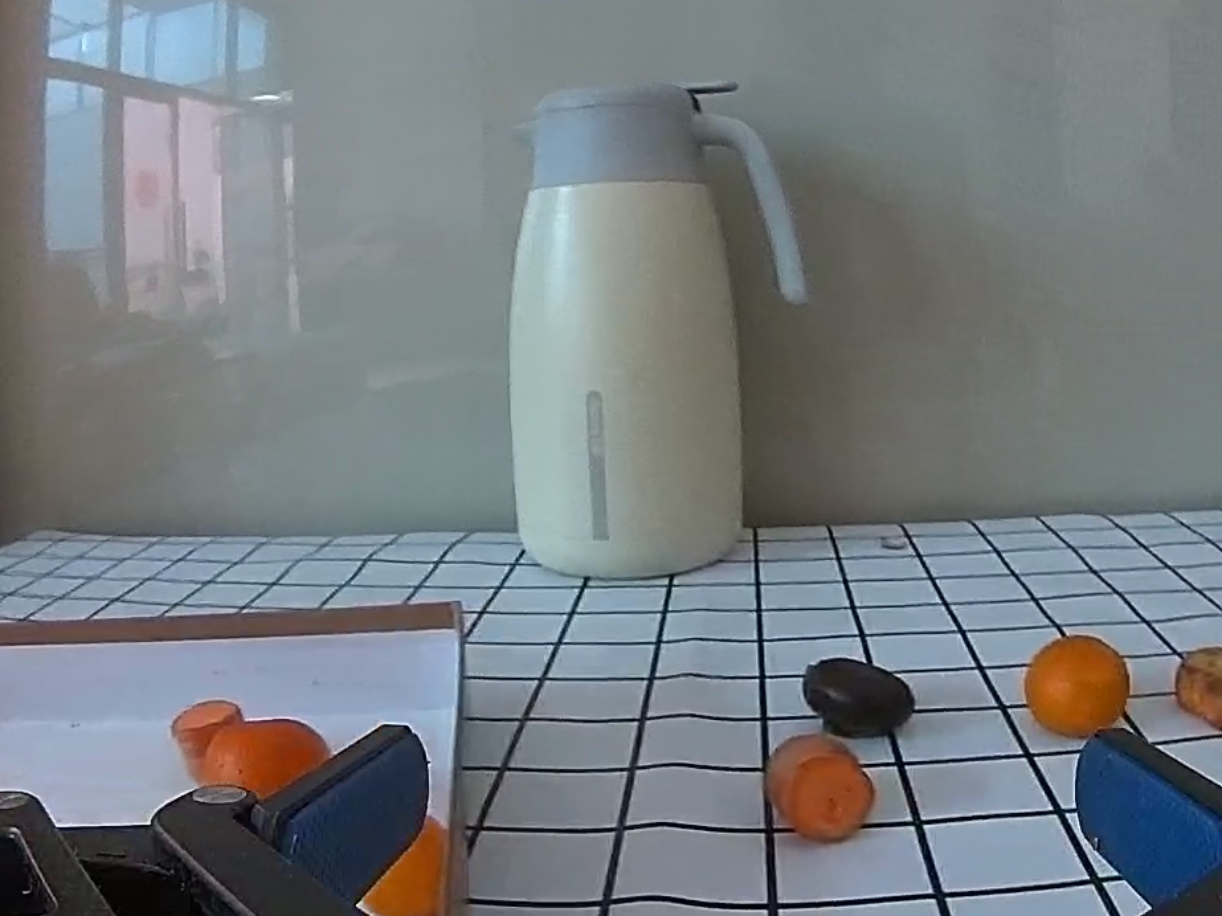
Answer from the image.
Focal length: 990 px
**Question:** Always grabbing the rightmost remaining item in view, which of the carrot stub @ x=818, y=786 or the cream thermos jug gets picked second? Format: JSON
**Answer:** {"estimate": "the cream thermos jug"}

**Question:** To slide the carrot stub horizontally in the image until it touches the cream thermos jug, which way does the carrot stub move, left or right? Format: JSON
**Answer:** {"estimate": "left"}

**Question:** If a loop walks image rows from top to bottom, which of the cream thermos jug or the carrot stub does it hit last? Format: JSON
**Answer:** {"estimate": "the carrot stub"}

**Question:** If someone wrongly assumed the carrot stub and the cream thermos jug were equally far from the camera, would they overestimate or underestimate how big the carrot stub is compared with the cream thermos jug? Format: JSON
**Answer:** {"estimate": "overestimate"}

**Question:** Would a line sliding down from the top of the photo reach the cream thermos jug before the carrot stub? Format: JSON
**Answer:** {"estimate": "yes"}

